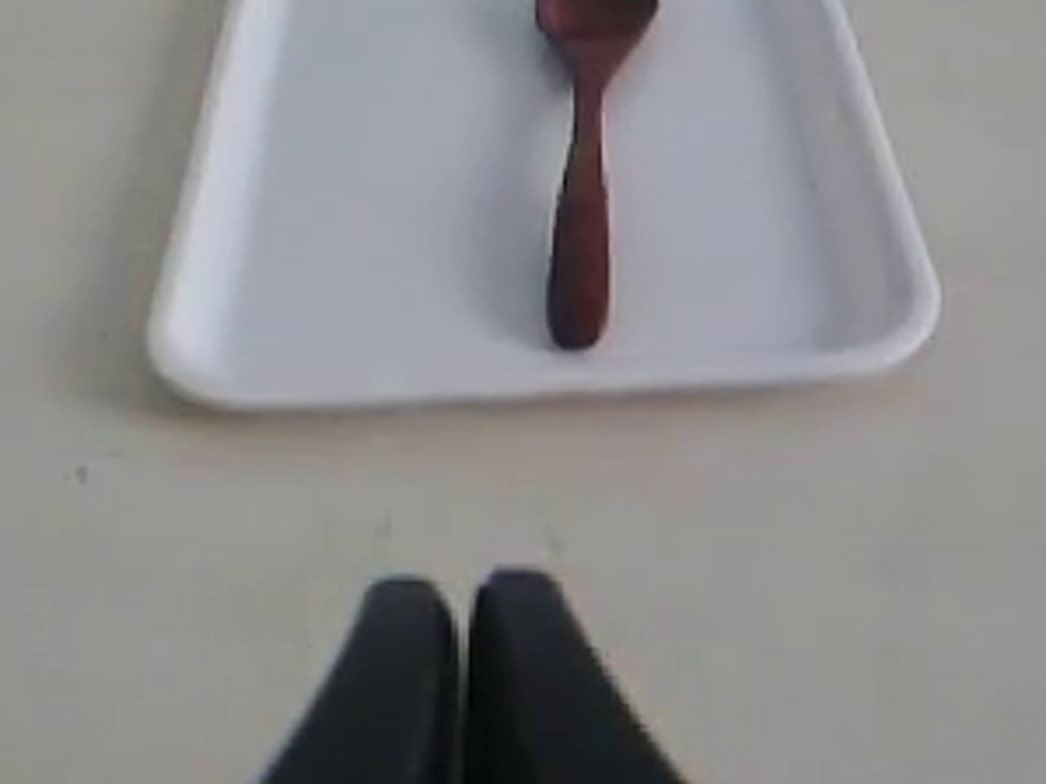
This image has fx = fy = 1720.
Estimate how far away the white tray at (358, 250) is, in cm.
48.6
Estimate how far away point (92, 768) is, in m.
0.34
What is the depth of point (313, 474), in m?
0.40
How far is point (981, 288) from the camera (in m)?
0.44
